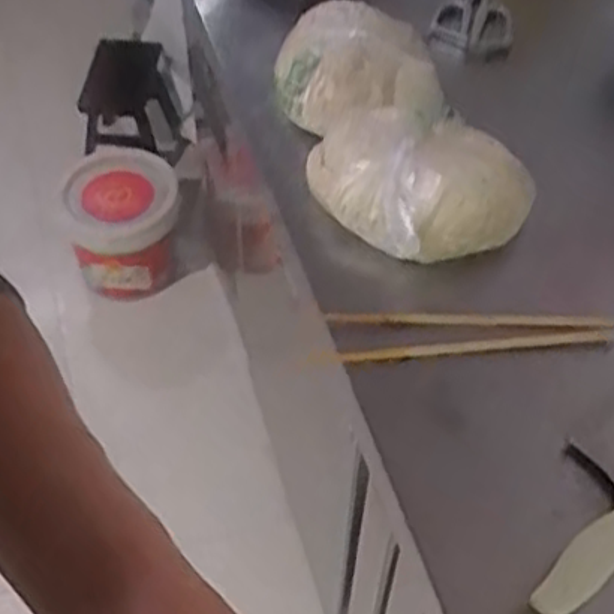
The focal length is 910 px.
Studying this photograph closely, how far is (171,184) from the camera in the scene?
1.66 metres

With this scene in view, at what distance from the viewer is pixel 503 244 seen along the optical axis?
757 millimetres

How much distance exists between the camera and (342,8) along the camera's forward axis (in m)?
0.87

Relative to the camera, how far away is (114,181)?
164.6 centimetres

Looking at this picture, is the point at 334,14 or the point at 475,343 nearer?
the point at 475,343

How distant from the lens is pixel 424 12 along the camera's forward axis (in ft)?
3.13

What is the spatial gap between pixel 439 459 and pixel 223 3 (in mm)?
557

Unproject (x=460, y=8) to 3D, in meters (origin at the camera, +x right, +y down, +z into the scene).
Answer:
(0.162, -0.315, 0.960)

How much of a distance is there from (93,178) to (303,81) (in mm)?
897

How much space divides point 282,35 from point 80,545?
0.70m

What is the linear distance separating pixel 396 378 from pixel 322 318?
89 mm

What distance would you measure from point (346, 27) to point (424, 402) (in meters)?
0.37

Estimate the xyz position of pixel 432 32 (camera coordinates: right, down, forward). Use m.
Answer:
(0.130, -0.286, 0.946)

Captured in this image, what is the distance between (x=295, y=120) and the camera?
0.87m

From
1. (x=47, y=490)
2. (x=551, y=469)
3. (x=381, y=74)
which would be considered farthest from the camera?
(x=381, y=74)

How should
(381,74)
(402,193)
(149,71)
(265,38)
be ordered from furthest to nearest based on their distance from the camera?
(149,71) → (265,38) → (381,74) → (402,193)

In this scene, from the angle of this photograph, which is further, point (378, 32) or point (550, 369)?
point (378, 32)

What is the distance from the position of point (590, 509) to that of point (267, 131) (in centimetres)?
46.4

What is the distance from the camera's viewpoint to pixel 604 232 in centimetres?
103.2

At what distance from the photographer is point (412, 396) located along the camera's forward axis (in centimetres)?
70.3

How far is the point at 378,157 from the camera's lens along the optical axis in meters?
0.76

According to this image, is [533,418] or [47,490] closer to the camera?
[47,490]

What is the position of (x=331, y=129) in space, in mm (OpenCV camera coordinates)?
(22, -156, 799)
